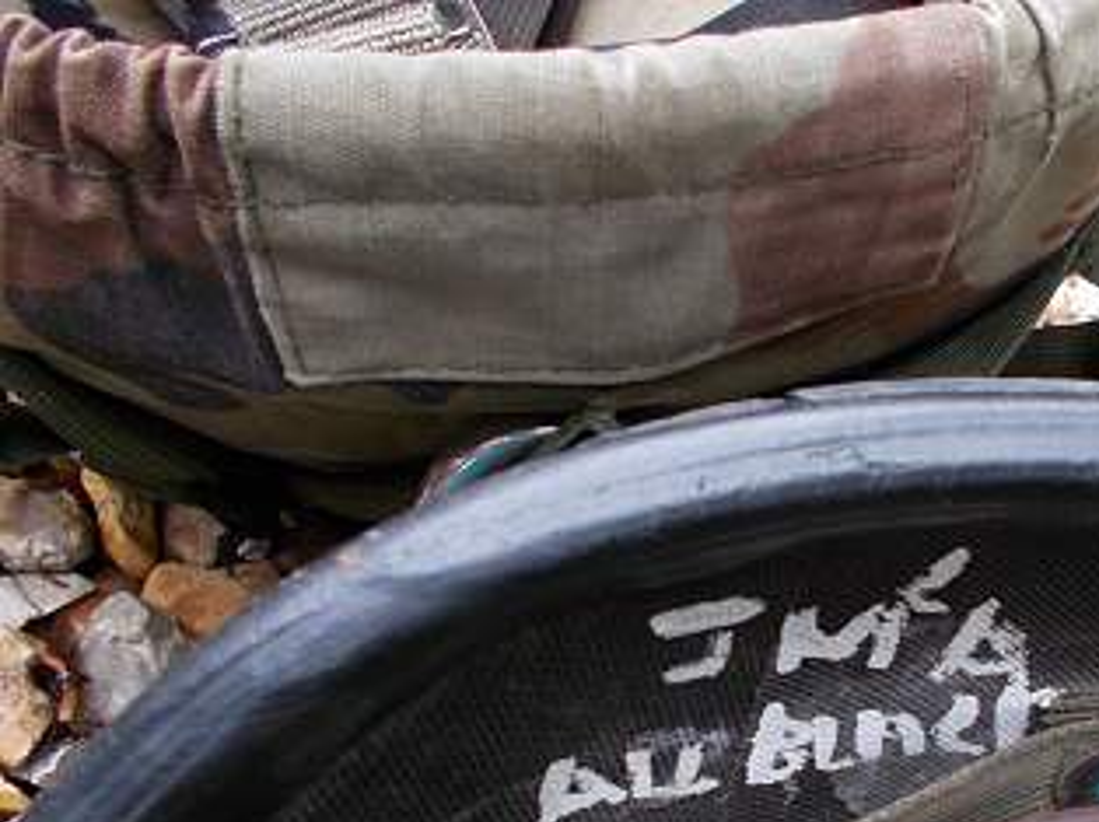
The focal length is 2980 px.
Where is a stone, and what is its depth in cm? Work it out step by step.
Pixel: (124, 655)
Opposite edges: (89, 718), (148, 606)
Span in the image = sqrt((148 - 89)**2 + (718 - 606)**2) = 127 px
Actual span ~ 1.7 cm
Depth = focal length * actual span / span in the image = 2980 * 1.7 / 127 = 39.9 cm
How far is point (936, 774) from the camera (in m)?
0.332
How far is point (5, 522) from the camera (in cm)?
40.5
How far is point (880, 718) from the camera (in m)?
0.324
